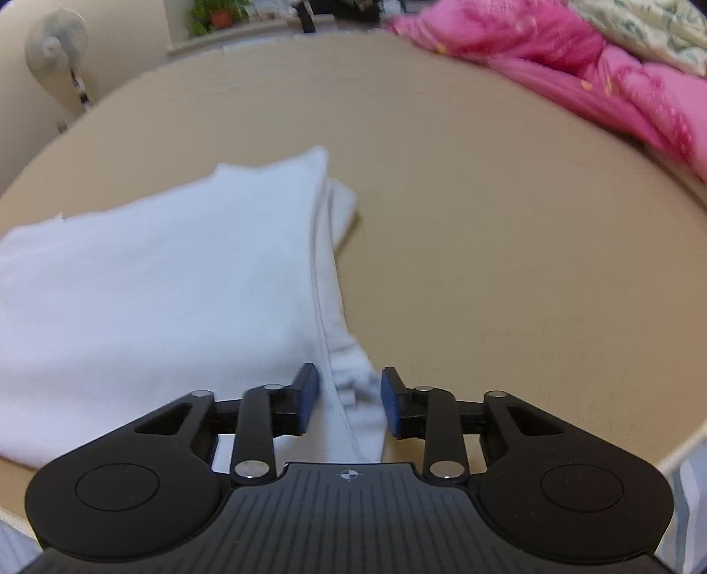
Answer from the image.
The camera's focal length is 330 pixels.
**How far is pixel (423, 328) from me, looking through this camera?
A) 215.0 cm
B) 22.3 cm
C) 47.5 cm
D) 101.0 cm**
B

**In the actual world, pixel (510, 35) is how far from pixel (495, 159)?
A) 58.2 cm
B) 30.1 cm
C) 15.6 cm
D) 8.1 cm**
A

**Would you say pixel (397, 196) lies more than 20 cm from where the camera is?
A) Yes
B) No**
A

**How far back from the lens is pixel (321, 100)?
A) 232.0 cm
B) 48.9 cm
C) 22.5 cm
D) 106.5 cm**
B

